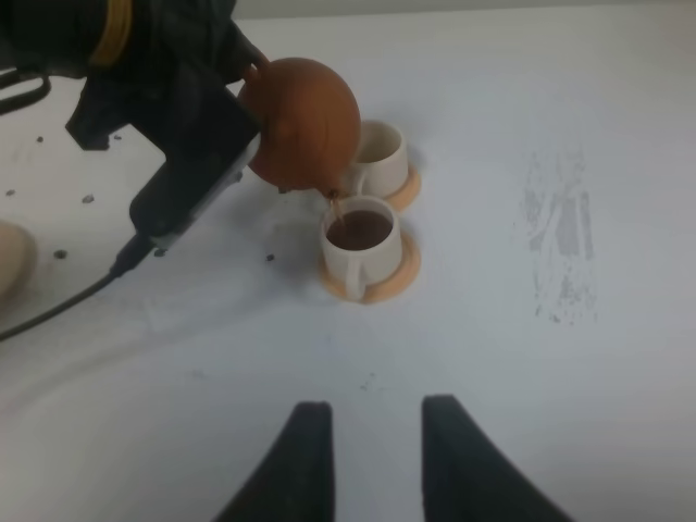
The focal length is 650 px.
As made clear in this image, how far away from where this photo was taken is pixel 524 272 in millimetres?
448

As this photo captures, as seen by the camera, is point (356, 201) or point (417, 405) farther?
point (356, 201)

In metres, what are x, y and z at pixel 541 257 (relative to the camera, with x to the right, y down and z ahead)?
(0.135, -0.006, 0.455)

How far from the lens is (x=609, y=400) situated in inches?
14.99

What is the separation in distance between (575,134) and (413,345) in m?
0.242

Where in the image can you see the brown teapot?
(311, 121)

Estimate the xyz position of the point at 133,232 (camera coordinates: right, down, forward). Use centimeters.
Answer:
(-16.8, -2.6, 52.1)

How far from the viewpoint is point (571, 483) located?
0.353 meters

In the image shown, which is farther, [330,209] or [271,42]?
[271,42]

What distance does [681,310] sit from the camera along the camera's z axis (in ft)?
1.357

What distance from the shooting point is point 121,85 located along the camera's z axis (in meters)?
0.299

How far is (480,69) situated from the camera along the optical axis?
612 millimetres

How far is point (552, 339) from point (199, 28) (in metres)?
0.273

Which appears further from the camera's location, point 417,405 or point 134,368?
point 134,368

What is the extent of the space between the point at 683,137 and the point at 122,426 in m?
0.524

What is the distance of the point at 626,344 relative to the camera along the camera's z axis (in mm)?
403

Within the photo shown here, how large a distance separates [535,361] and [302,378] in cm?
14.4

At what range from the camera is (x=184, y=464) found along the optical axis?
38.6cm
